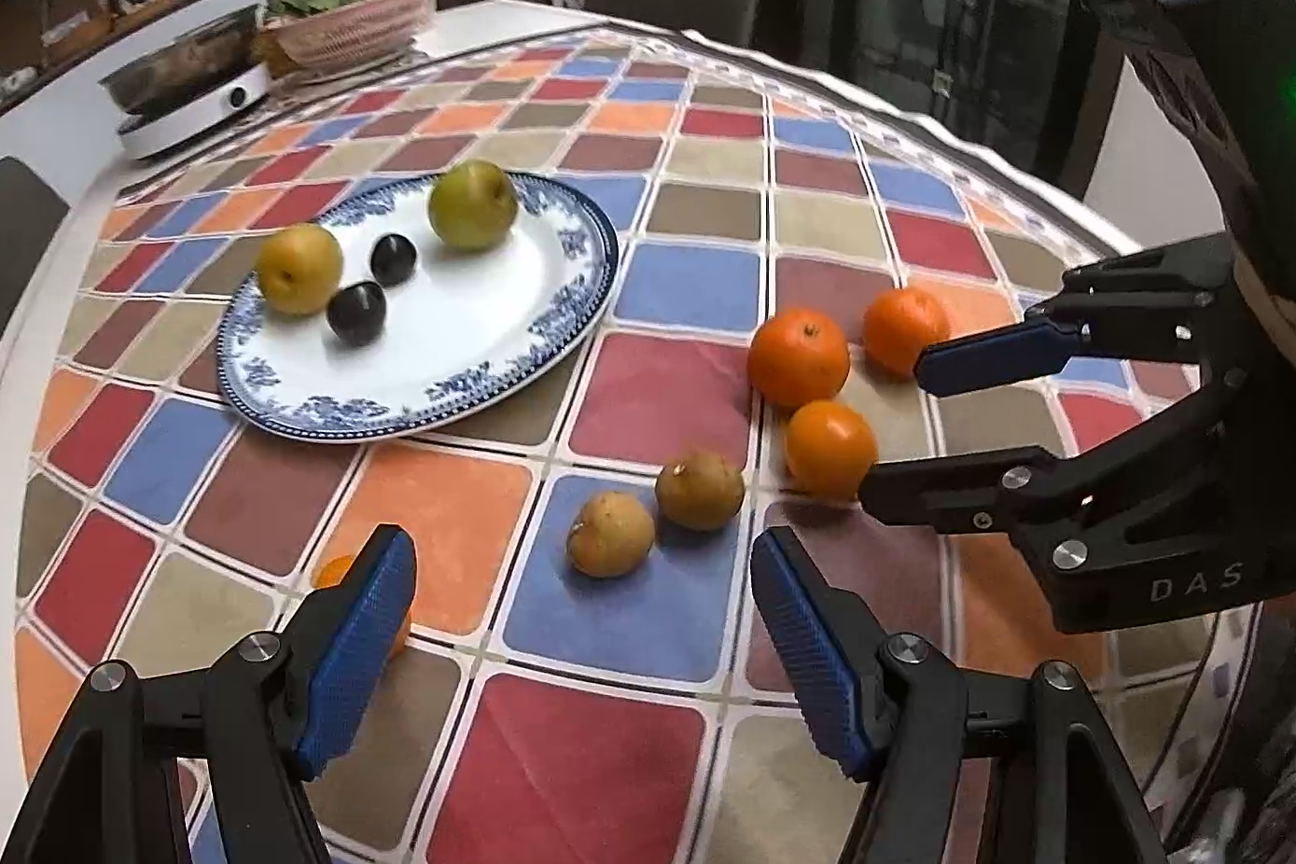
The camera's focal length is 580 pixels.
If a function returns true when its first argument is farther from the camera, does `check(the green-yellow fruit near <473, 204>, the yellow fruit near <701, 491>)` return true? Return JSON.
=> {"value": "yes"}
To make the green-yellow fruit near <473, 204> bump the yellow fruit near <701, 491> by a sideways shove, should the shove go leftward or rightward, as the camera sees it? Return JSON.
=> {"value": "rightward"}
Seen from the camera, does reaching the green-yellow fruit near <473, 204> from its right put the hand between the yellow fruit near <701, 491> and the green-yellow fruit near <473, 204>? Return JSON.
=> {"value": "yes"}
A robot must accept the correct claim about distance to the camera. Which does it accept: the green-yellow fruit near <473, 204> is nearer or the yellow fruit near <701, 491> is nearer? Return JSON.
=> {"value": "the yellow fruit is nearer"}
